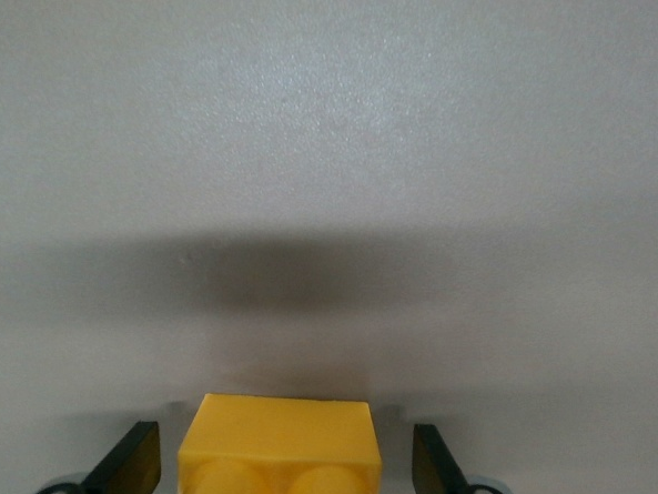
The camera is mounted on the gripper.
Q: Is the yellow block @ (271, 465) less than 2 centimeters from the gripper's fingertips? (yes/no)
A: No
